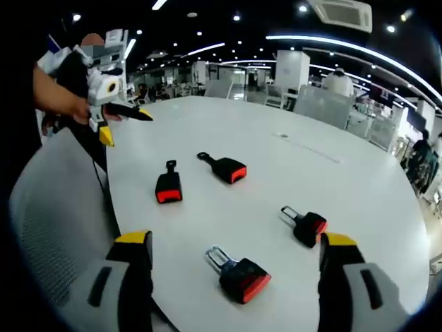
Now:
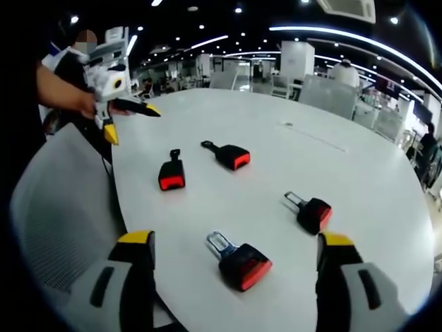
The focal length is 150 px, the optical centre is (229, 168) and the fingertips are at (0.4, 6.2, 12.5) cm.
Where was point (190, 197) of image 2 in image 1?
[188, 211]
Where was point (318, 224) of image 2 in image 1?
[314, 237]
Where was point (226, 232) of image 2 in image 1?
[224, 247]
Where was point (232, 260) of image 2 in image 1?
[232, 274]
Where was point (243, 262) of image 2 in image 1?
[243, 276]
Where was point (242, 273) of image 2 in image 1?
[242, 287]
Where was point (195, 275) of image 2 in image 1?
[196, 289]
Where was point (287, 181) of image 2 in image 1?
[283, 194]
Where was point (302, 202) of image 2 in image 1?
[298, 216]
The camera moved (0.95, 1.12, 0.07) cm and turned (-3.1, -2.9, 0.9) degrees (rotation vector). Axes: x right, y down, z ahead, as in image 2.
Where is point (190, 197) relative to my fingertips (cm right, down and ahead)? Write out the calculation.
Same point in image 1: (188, 211)
Lens distortion: small
Corrected for the turn = (188, 211) rotated by (3.1, 2.9, -0.9) degrees = (197, 202)
Shift in x = 197 - 190 = 7 px, too small to triangulate
Estimated depth ≈ 25.6 cm
Right of the camera ≈ -6.9 cm
Down from the camera ≈ 5.1 cm
Offset = (right, down, depth) - fingertips = (-6.9, 5.1, 25.6) - (0.4, 6.2, 12.5) = (-7.3, -1.1, 13.1) cm
Would closing now pinch that exact spot? no
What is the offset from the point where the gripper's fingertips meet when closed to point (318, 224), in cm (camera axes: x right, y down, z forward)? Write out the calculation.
Same point in image 1: (314, 237)
Lens distortion: too large to triangulate
Estimated depth ≈ 17.5 cm
Right of the camera ≈ 12.7 cm
Down from the camera ≈ 7.9 cm
Offset = (right, down, depth) - fingertips = (12.7, 7.9, 17.5) - (0.4, 6.2, 12.5) = (12.3, 1.7, 5.0) cm
Would closing now pinch that exact spot? no
